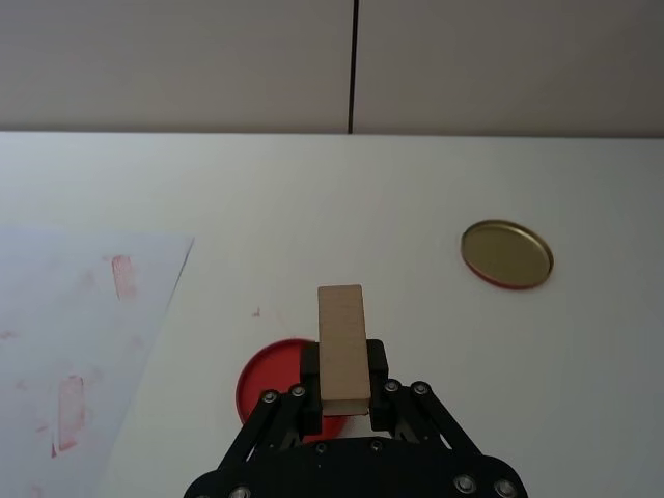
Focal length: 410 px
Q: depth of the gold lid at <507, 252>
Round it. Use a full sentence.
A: From where the picture was taken, the gold lid at <507, 252> is about 0.31 m away.
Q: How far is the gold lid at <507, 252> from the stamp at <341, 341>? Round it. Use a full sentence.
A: Measured in 3D, the distance from the gold lid at <507, 252> to the stamp at <341, 341> is 0.20 m.
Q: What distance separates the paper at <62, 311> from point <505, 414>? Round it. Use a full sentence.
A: distance from the paper at <62, 311> to point <505, 414> is roughly 0.28 m
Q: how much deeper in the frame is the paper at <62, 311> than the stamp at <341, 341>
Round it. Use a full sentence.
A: From the viewpoint, the paper at <62, 311> is farther than the stamp at <341, 341> by approximately 0.11 m.
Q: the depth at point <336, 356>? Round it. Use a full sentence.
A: Seen from the camera, point <336, 356> lies at a depth of 0.15 m.
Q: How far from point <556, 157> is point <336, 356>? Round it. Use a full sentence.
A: The actual distance between point <336, 356> and point <556, 157> is close to 0.35 m.
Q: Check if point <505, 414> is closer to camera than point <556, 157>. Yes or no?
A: Yes
